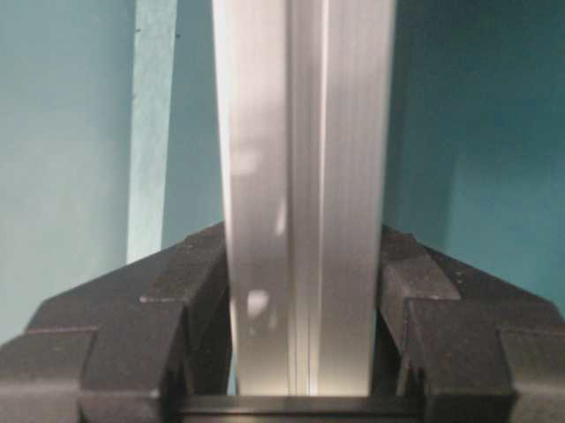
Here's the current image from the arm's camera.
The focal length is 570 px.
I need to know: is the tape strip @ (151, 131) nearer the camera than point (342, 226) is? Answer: no
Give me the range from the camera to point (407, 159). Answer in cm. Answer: about 19.4 cm
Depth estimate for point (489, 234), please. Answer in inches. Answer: about 8.2 in
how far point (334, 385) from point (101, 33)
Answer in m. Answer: about 0.123 m
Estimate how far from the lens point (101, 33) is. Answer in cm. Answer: about 17.3 cm
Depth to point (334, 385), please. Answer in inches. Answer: about 4.9 in
